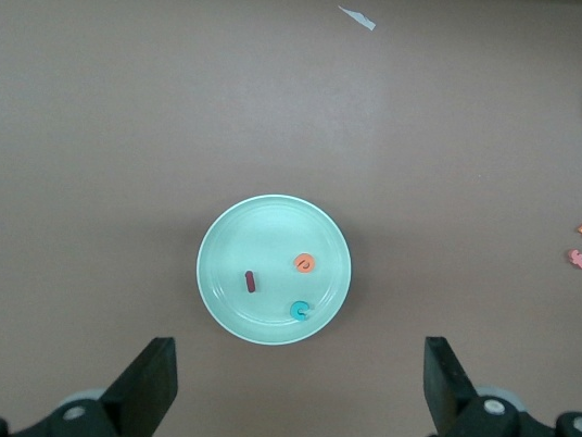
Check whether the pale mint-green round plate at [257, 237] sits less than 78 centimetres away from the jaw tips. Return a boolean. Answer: true
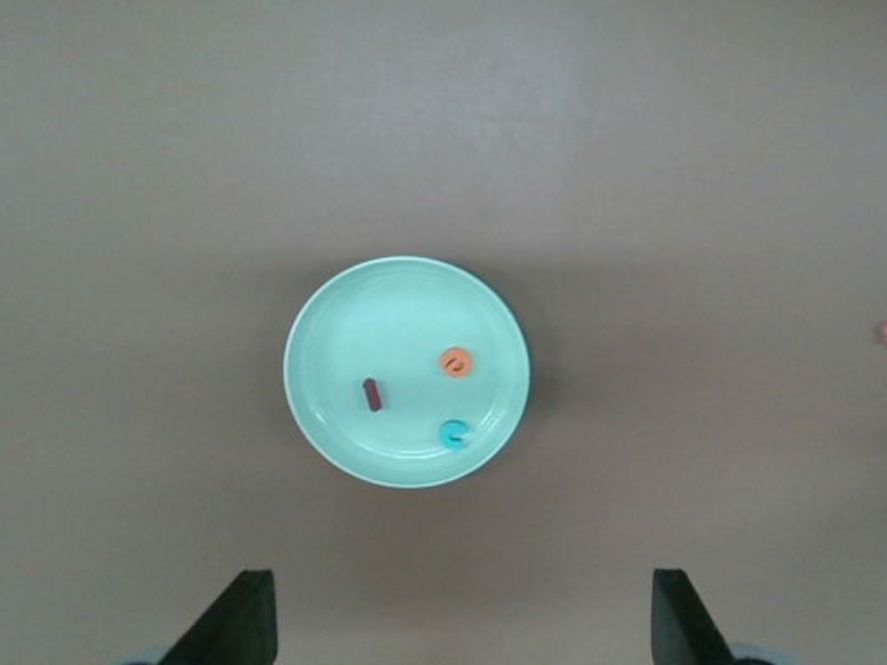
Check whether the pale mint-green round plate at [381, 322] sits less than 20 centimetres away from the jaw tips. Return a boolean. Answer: false
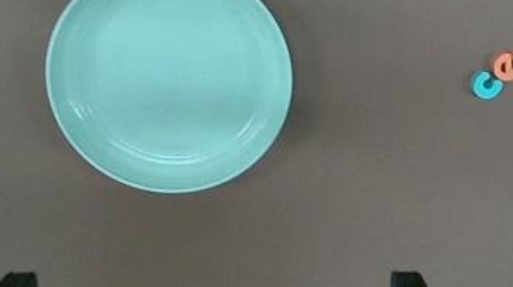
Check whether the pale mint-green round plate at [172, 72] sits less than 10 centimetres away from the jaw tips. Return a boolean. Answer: false
